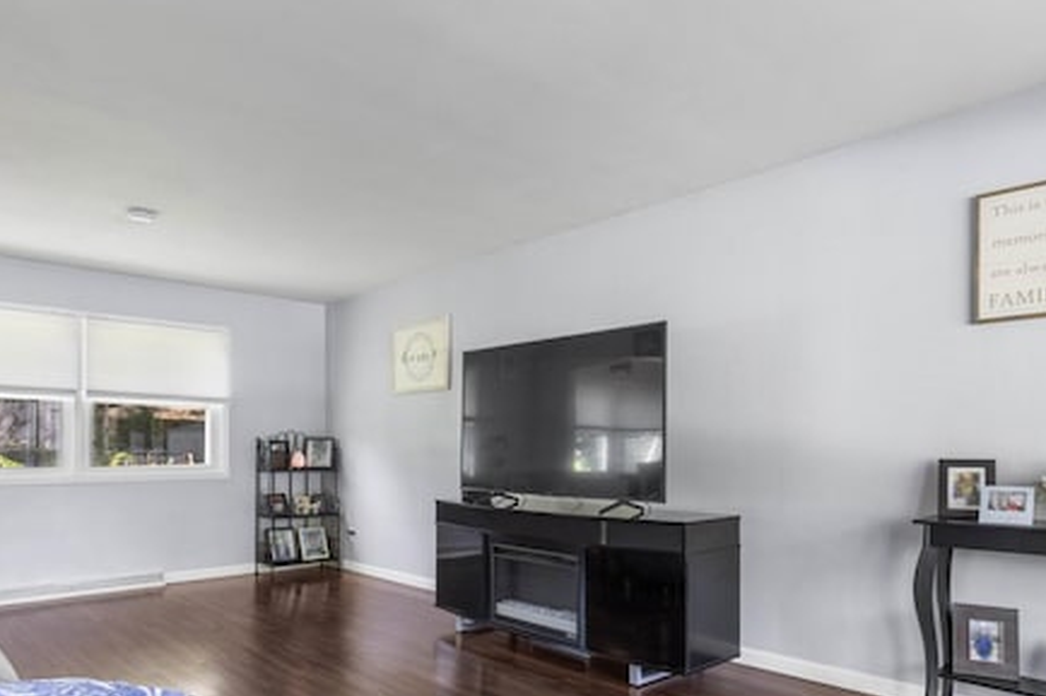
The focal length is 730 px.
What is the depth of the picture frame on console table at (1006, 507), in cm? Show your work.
Opposite edges: (978, 505), (1035, 505)
True size: about 20.0 cm
Size in pixels = 1035 - 978 = 57 px
Depth = focal length * true size / size in pixels = 730 * 20.0 / 57 = 256.1 cm
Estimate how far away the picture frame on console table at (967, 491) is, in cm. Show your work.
Opposite edges: (966, 459), (966, 517)
True size: about 22.5 cm
Size in pixels = 517 - 459 = 58 px
Depth = focal length * true size / size in pixels = 730 * 22.5 / 58 = 283.2 cm
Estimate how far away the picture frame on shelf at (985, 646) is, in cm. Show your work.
Opposite edges: (985, 605), (985, 677)
True size: about 26.7 cm
Size in pixels = 677 - 605 = 72 px
Depth = focal length * true size / size in pixels = 730 * 26.7 / 72 = 270.7 cm
